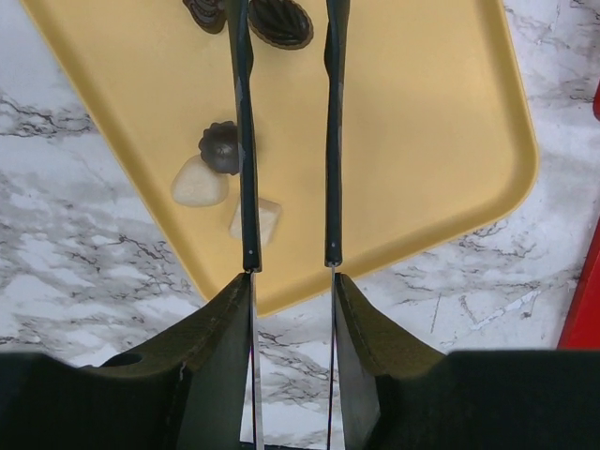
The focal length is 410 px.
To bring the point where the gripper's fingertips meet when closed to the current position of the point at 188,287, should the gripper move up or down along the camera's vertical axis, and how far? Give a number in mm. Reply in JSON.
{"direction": "down", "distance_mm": 21}

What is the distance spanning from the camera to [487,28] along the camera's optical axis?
0.216 meters

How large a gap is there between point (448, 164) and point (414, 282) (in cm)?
8.2

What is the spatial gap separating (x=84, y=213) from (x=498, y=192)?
10.10 inches

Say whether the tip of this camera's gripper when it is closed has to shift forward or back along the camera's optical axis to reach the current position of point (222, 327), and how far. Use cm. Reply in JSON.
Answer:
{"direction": "back", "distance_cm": 5.7}

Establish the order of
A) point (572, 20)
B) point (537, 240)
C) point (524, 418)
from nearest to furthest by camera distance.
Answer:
point (524, 418) < point (572, 20) < point (537, 240)

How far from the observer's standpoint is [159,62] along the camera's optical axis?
22.3 cm

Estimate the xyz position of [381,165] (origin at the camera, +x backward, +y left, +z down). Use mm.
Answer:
(-244, -49, -36)

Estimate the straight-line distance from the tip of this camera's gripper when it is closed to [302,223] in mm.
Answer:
108

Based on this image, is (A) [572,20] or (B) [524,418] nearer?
(B) [524,418]

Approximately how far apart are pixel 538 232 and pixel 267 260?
17.9 centimetres

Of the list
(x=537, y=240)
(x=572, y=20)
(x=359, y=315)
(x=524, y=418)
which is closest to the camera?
(x=524, y=418)

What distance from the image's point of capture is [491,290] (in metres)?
0.275

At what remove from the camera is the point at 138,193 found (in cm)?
23.6

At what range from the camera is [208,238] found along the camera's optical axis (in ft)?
0.845

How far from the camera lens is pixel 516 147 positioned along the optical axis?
23.8cm

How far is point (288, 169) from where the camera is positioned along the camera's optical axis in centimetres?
24.4

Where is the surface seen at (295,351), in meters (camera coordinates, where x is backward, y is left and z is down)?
(-0.290, 0.003, 0.090)

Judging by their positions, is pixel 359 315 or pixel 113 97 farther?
pixel 113 97

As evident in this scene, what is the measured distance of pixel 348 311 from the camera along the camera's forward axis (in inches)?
4.00

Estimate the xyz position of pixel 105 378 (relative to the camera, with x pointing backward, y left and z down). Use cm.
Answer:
(-4.3, 2.0, 1.6)

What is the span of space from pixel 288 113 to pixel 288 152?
0.072ft

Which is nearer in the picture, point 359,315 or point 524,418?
point 524,418

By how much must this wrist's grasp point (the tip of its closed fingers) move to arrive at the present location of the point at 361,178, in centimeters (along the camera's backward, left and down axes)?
(-9.7, -4.0, -4.9)

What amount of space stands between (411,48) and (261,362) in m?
0.228

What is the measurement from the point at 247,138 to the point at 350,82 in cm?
11.1

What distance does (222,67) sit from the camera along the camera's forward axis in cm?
22.5
